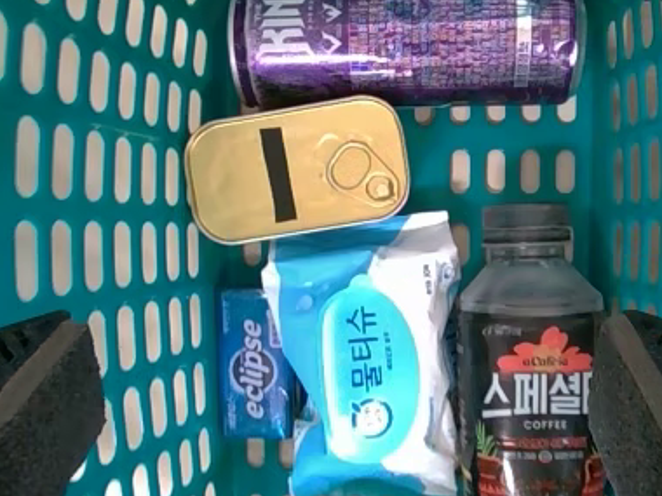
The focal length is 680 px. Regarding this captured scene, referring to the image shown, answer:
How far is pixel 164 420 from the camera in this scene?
1.015 feet

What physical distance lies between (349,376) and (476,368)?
56 mm

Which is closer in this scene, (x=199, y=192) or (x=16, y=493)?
(x=16, y=493)

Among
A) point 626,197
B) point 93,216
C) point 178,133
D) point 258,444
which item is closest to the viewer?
point 93,216

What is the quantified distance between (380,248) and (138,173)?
0.111m

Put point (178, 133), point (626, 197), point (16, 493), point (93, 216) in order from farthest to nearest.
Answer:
point (178, 133) → point (626, 197) → point (93, 216) → point (16, 493)

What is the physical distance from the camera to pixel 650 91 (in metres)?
0.271

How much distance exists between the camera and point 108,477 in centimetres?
27.2

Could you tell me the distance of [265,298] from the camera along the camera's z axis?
0.343m

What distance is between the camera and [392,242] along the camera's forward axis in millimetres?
323

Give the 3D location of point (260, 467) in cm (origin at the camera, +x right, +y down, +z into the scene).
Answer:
(-3.8, 12.0, 37.1)

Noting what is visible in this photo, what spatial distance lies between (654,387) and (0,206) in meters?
0.198

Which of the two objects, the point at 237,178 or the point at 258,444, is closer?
the point at 237,178

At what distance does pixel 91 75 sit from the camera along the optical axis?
0.263 metres

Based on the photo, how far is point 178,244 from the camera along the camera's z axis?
0.322 m

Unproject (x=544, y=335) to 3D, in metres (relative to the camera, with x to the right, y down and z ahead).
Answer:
(0.090, 0.037, 0.280)

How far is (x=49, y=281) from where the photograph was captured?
24.3cm

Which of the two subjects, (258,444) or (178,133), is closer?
(178,133)

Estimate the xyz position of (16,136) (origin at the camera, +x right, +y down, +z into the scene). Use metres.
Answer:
(-0.099, -0.035, 0.225)

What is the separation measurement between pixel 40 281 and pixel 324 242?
132 millimetres

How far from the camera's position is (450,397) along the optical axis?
12.62 inches

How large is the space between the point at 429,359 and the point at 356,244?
0.065 meters

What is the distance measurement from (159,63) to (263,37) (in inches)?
1.87
